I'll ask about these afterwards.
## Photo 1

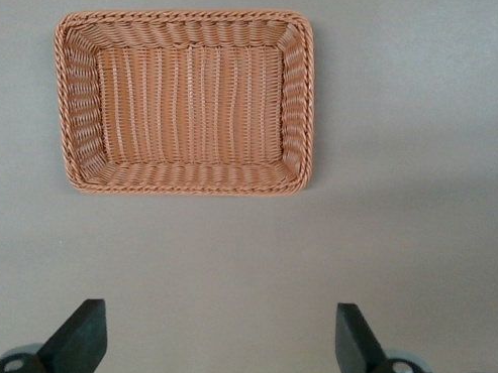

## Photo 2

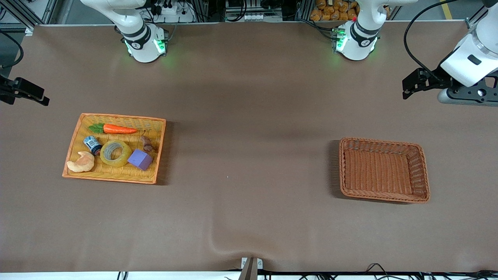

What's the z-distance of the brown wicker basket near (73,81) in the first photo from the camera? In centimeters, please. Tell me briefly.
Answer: The depth is 53.6 cm.
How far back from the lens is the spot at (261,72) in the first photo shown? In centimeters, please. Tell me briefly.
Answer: About 57.0 cm.
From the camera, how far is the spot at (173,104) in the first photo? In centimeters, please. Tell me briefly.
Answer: 58.0 cm, roughly.
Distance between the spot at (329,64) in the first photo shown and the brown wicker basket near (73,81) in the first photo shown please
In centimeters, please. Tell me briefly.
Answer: Straight line: 36.5 cm.
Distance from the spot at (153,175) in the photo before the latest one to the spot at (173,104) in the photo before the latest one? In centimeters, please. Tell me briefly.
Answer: Close to 11.1 cm.
